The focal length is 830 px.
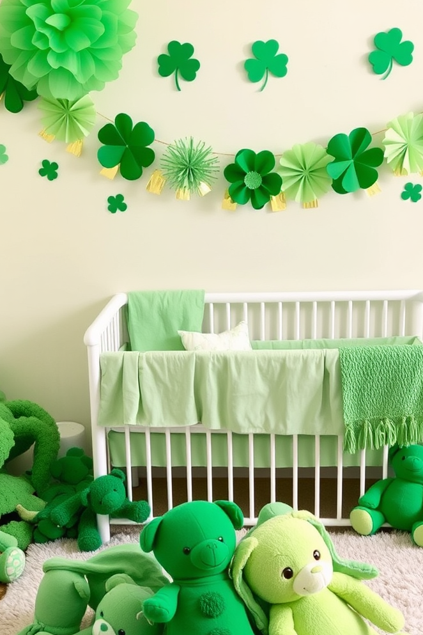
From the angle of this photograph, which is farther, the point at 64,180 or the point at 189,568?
the point at 64,180

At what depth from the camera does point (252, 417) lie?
2485 millimetres

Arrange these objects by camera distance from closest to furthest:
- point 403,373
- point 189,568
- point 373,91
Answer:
point 189,568, point 403,373, point 373,91

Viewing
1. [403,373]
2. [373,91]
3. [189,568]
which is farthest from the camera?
[373,91]

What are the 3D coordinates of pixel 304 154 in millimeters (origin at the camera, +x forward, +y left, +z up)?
(2908, -323, 565)

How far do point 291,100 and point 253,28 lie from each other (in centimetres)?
27

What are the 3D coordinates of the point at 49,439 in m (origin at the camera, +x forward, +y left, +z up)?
(2.77, 0.54, -0.41)

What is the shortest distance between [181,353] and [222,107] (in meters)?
0.97

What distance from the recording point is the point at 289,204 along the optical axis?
2985 millimetres

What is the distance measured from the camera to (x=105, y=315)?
8.81 feet

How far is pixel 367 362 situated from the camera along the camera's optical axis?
2.44 m

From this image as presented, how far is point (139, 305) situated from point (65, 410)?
0.53 meters

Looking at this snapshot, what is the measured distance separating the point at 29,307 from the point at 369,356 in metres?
1.32

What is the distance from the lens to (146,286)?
3.05 meters

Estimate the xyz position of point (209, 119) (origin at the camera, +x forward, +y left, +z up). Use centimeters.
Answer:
(295, 1, 69)

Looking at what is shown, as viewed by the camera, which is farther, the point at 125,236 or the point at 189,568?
the point at 125,236

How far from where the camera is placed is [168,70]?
2.91 m

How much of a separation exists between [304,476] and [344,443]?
2.25ft

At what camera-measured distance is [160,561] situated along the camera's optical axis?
1810 mm

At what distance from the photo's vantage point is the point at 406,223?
2.98m

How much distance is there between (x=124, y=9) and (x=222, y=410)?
1.32 meters

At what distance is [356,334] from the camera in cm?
303
